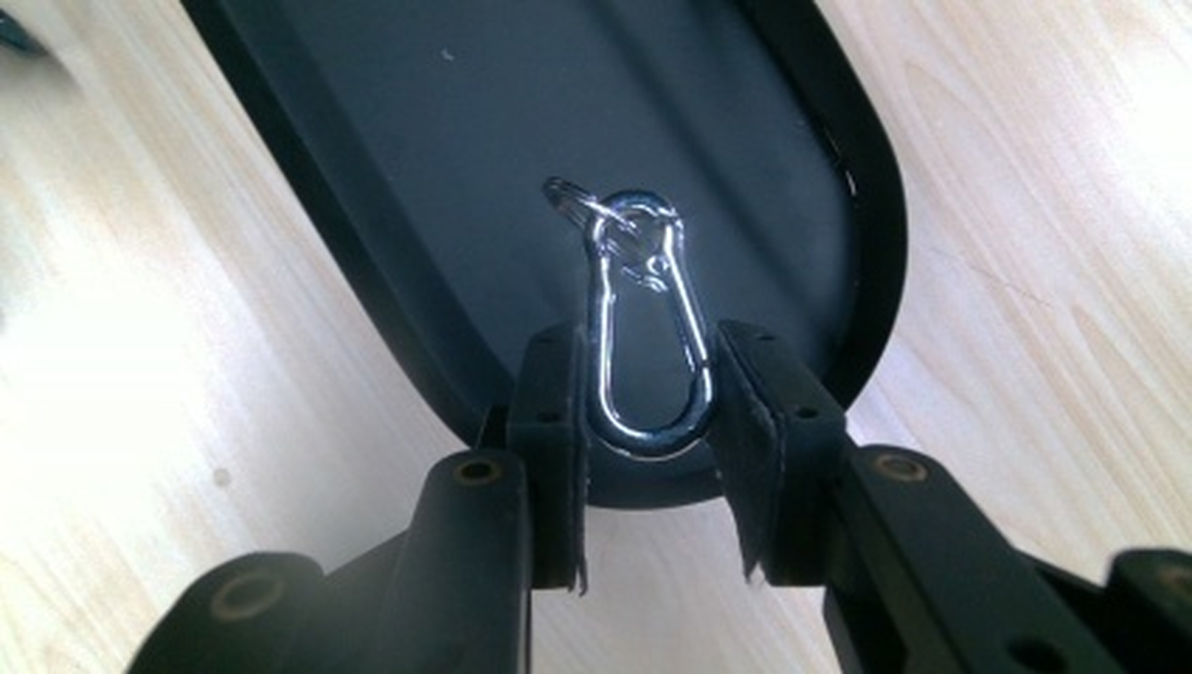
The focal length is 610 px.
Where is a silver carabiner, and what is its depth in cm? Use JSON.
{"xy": [631, 223], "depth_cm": 11.0}
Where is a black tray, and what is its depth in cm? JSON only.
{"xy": [428, 105], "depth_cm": 20.2}
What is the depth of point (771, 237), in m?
0.20
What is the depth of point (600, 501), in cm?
19.4
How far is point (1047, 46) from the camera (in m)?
0.20
